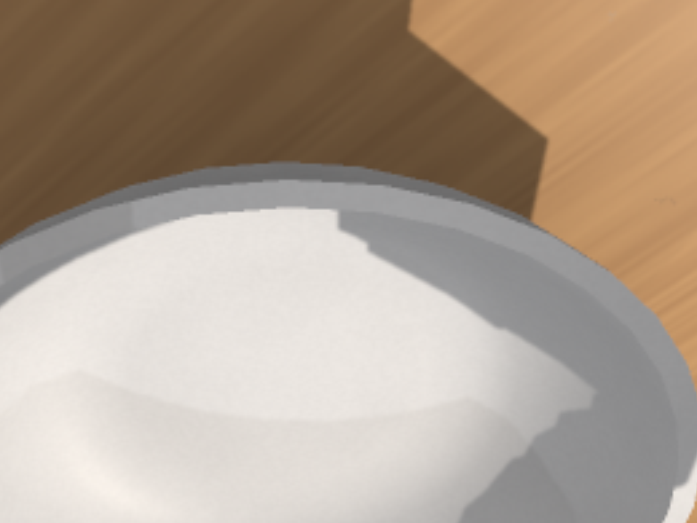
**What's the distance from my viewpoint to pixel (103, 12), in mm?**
roughly 125 mm

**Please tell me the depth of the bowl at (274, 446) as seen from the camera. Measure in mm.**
roughly 163 mm

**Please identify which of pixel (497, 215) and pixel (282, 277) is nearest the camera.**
pixel (497, 215)

